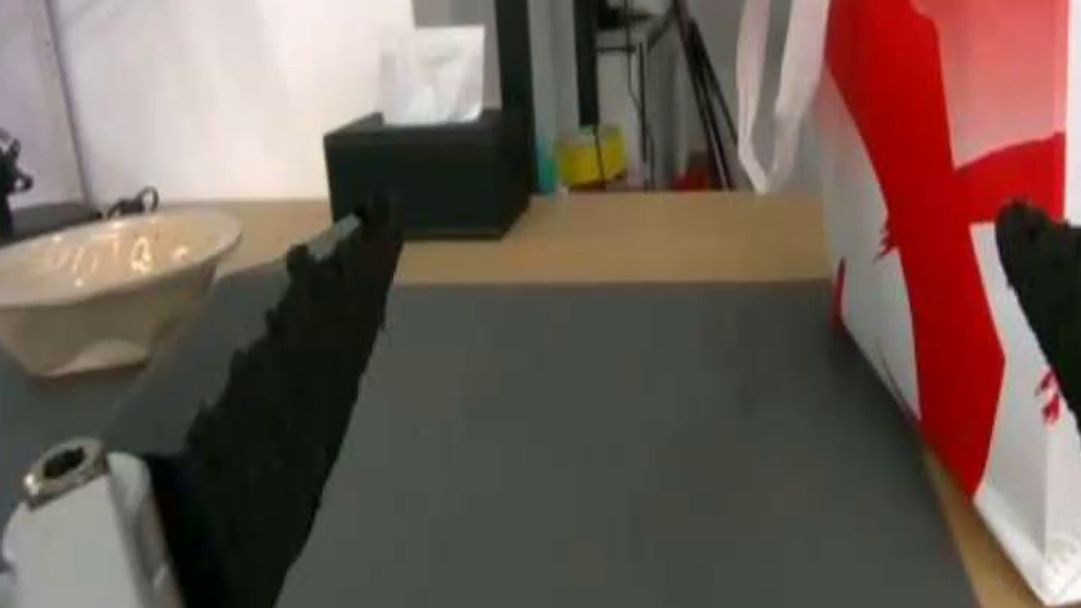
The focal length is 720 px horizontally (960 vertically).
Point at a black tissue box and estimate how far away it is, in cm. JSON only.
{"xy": [462, 176], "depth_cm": 77.6}
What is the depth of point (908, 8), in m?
0.338
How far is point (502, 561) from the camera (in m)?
0.366
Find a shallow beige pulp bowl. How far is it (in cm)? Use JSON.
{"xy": [87, 298], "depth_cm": 51.4}
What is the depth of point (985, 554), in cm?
35.6
